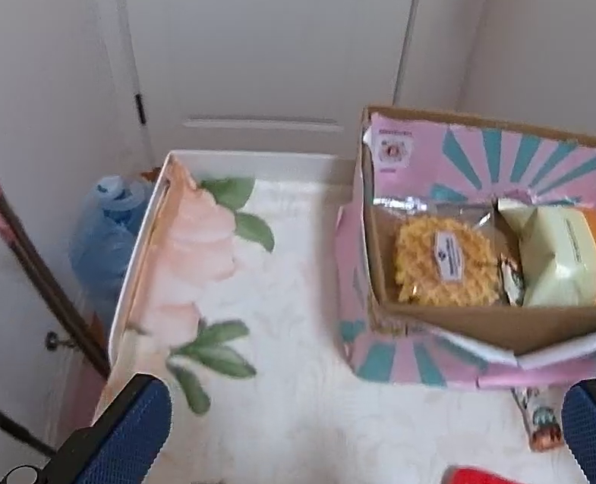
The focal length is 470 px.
Q: How far is the waffle pack from me, looking through this camera, in centimetres? A rough figure will do. Don't use digits.
A: Thirty-three centimetres
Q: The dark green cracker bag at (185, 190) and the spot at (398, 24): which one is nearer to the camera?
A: Dark green cracker bag not found
Q: Give the pixel coordinates of a cardboard box.
A: (551, 327)
Q: Check: the small brown sachet at (541, 418) nearer than 20 centimetres to camera? (Y/N)
A: N
Q: Is the spot at (310, 82) less than 90 centimetres out from the lens? (Y/N)
A: N
